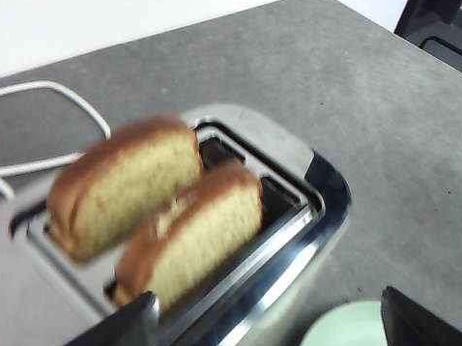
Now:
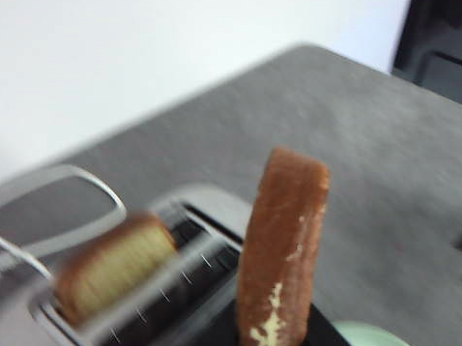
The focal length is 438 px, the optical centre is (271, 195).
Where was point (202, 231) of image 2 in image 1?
[235, 157]
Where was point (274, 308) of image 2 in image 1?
moved
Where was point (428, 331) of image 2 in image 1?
[453, 312]
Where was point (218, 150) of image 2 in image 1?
[223, 88]
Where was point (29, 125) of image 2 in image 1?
[3, 18]
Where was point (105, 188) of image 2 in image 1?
[92, 112]
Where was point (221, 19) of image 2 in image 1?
out of view
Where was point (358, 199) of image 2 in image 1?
[376, 163]
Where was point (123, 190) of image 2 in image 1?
[112, 118]
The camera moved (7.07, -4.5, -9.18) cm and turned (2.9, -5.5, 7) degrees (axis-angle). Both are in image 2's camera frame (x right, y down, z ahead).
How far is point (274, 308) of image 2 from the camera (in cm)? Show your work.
In image 1: it moved, so can't triangulate
Estimated depth ≈ 8.7 cm
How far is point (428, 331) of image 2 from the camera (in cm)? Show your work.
In image 1: (453, 312)
Lens distortion: small
Corrected for the turn = (453, 312) rotated by (-2.9, 5.5, -7) degrees = (523, 315)
Parallax in x = 523 - 428 = 95 px
Pixels from centre = 523 - 271 = 252 px
Depth = (focal length × move right - pixels from centre × move ahead) / parallax = (438 × 7.07 - 252 × (-9.18)) / 95 = (3096.66 - (-2313.36)) / 95 = 5410.02 / 95 = 56.9 cm
